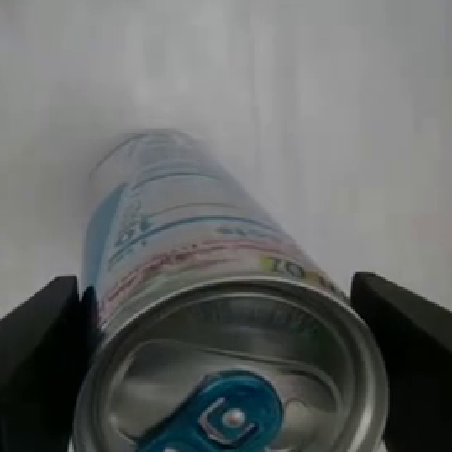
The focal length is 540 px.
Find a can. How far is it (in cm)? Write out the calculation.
Position in the image: (231, 419)
Edges: (99, 325), (365, 325)
Apparent size = 365 - 99 = 266 px
Physical size ≈ 4.1 cm
Depth = focal length · physical size / apparent size = 540 · 4.1 / 266 = 8.3 cm
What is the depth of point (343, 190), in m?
0.228
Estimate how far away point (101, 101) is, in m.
0.212
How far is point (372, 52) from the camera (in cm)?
22.2
